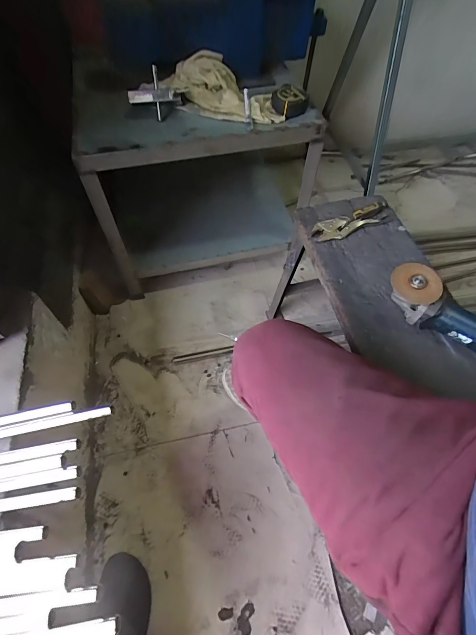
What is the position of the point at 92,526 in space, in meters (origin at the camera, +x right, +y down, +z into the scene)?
(-0.350, 0.501, 0.821)

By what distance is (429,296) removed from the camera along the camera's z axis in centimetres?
61.5

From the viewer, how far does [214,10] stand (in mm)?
880

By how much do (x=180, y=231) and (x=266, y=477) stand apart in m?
0.77

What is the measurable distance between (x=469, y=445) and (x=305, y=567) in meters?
0.61

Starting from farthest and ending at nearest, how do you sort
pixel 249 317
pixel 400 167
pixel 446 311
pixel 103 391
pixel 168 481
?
1. pixel 400 167
2. pixel 249 317
3. pixel 103 391
4. pixel 168 481
5. pixel 446 311

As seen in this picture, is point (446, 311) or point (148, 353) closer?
point (446, 311)

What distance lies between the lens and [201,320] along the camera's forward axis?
45.22 inches

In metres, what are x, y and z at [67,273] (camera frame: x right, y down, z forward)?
(-0.510, -0.130, 1.023)

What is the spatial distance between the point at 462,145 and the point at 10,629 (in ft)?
6.12

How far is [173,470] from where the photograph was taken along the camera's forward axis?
904mm

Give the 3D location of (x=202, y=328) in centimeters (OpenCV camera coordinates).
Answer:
(-12.0, 3.8, 113.8)

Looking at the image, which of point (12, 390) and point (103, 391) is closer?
point (12, 390)

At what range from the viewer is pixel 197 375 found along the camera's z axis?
1.04 meters

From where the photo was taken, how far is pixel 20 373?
2.150 ft

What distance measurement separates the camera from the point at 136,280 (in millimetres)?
1093

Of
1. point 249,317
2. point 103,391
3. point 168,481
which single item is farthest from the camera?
point 249,317

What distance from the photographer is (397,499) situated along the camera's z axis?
366mm

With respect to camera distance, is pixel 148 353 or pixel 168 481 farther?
pixel 148 353

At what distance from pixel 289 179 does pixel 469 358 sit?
991mm

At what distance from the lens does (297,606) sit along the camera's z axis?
2.514 feet

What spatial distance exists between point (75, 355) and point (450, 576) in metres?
0.91

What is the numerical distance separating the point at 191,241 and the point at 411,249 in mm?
651
